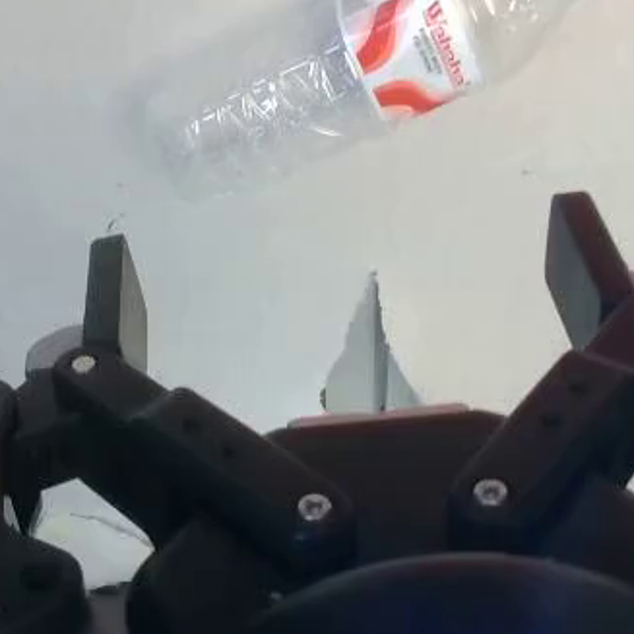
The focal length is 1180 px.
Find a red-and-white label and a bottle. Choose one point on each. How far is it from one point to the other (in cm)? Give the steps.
Red-and-white label: pixel (402, 30), depth ≈ 51.4 cm
Bottle: pixel (454, 14), depth ≈ 50.7 cm
Difference in the image plane ≈ 2.2 cm
Depth difference = 51.4 - 50.7 = 0.7 cm
Distance = √(difference in the image plane² + depth difference²) = √(2.2² + 0.7²) = 2.3 cm
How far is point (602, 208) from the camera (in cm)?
65.4
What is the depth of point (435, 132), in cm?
62.0
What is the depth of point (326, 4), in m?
0.567
